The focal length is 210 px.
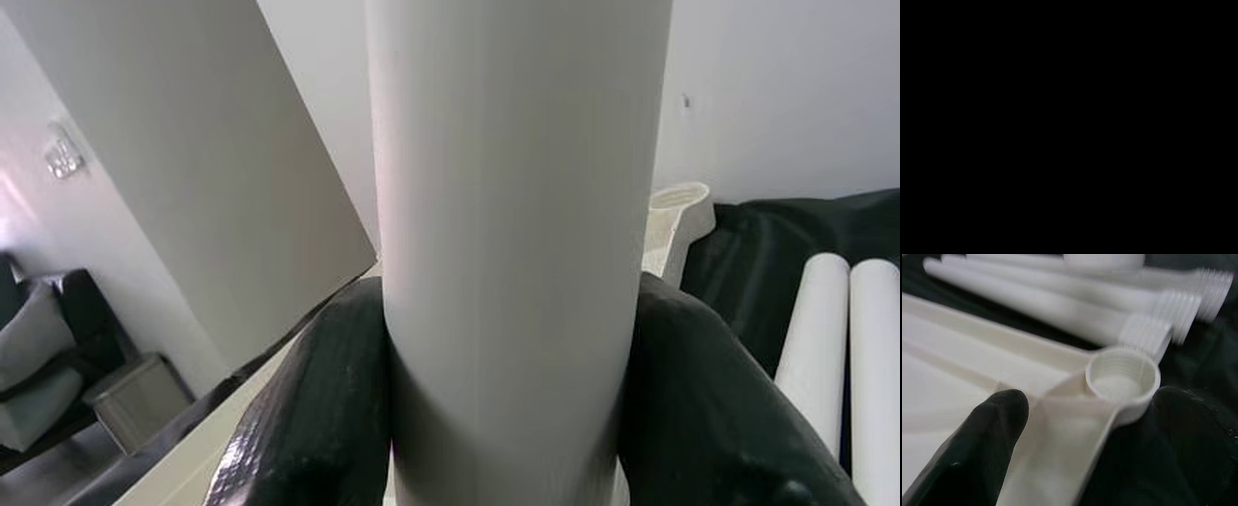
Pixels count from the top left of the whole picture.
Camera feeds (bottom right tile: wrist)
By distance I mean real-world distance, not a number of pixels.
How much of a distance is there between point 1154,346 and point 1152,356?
0.010 m

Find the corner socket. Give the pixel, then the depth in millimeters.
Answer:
[1122,375], 169 millimeters

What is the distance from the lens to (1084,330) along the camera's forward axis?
0.195 m

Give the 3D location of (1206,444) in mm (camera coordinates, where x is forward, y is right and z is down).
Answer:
(66, 42, 20)

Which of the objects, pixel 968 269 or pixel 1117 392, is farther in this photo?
pixel 968 269

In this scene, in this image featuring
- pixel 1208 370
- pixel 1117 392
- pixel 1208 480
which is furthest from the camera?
pixel 1208 370

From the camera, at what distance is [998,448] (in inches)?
2.66

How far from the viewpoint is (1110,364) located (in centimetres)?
16.8

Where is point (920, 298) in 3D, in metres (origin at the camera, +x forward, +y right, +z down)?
(0.294, -0.217, -0.117)

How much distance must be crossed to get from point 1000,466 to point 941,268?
381 mm

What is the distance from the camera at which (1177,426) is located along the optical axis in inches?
3.25

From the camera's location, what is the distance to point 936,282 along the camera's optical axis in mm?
322

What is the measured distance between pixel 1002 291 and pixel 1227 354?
267 millimetres

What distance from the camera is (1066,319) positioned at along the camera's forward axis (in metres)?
0.205

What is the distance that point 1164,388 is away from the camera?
0.327 feet

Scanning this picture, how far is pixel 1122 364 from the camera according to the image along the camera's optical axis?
16.8cm

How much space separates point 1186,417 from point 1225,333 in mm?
206

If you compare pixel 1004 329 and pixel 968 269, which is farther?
pixel 968 269
